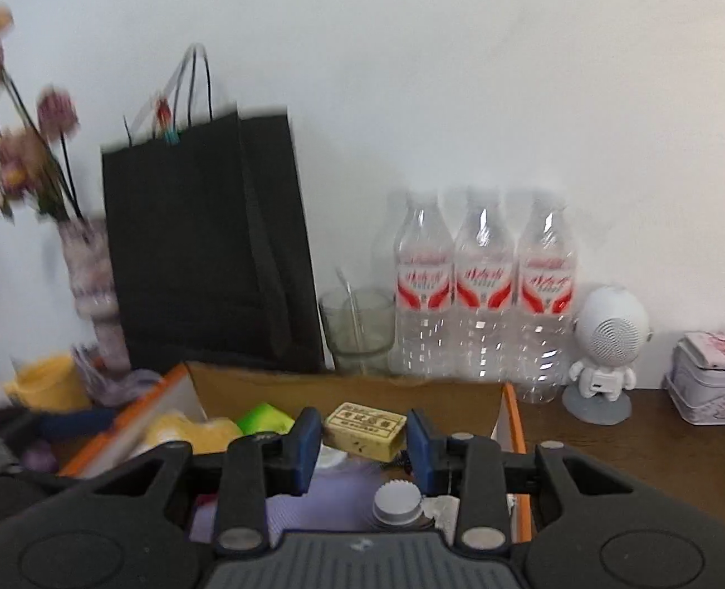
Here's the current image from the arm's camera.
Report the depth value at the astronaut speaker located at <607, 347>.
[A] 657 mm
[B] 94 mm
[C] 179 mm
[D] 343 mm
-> [D]
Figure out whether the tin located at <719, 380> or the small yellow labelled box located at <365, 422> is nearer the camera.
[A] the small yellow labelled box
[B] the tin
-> [A]
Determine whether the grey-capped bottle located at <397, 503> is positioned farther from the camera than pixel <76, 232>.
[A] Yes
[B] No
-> [B]
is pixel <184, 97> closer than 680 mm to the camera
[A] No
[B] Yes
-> [B]
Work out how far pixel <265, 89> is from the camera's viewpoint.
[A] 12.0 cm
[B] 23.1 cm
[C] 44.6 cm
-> [C]
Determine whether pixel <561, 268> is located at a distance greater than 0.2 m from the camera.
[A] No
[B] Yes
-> [B]
